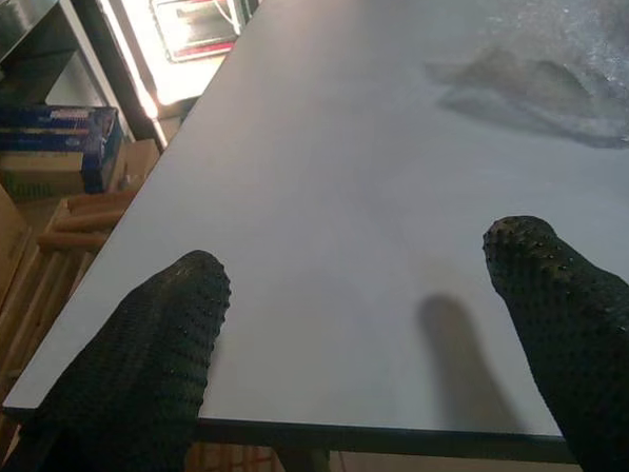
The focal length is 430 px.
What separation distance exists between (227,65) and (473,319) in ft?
0.823

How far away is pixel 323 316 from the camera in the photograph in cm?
13.5

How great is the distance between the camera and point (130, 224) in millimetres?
183

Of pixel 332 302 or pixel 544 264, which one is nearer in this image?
pixel 544 264

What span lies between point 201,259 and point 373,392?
6.0 centimetres

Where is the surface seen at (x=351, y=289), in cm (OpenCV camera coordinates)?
(1.2, 1.8, 14.2)

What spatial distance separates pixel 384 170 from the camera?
190mm

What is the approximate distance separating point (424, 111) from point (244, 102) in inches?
4.13

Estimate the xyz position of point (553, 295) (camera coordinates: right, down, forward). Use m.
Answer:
(0.041, 0.010, 0.073)

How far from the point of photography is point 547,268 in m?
0.075

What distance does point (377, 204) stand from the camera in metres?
0.172

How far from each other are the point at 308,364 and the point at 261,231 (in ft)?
0.205

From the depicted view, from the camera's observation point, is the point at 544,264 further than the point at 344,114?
No

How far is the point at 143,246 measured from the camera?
17.2 centimetres

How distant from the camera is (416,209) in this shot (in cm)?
16.7

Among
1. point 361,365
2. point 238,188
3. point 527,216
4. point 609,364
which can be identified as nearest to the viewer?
point 609,364

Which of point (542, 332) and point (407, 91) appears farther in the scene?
point (407, 91)

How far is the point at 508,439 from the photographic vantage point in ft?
0.345

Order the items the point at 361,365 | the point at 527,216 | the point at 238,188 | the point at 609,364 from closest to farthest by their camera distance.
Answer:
the point at 609,364
the point at 527,216
the point at 361,365
the point at 238,188

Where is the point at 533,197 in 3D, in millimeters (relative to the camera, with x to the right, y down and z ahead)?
(87, -15, 167)

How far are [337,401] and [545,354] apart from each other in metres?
0.058

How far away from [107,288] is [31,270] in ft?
1.603

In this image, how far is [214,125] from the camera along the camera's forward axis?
9.39 inches
